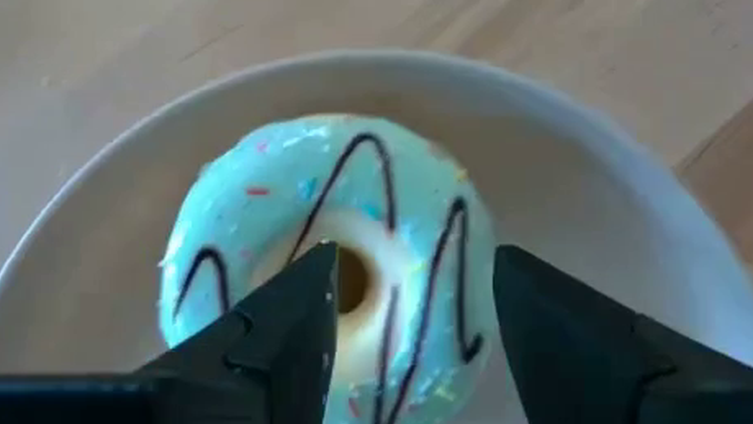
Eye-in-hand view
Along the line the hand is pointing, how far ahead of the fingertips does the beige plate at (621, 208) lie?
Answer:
4.5cm
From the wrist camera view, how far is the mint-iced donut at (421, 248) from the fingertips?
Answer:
1.2cm
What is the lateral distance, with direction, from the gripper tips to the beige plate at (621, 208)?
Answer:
Right 6.0cm
